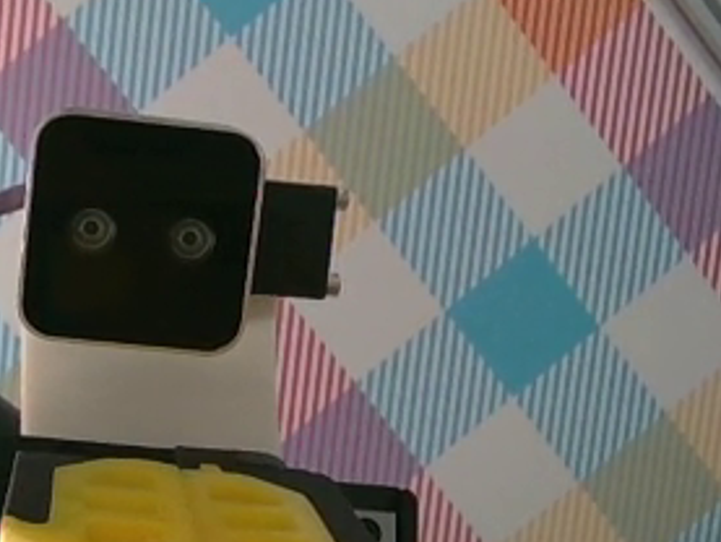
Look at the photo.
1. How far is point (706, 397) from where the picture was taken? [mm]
855
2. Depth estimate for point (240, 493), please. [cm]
15.7
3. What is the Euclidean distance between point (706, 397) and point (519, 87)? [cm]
28.6
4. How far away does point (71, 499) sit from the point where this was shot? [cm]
14.0
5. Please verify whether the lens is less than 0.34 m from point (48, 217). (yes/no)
Yes
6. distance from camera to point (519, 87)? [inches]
31.4
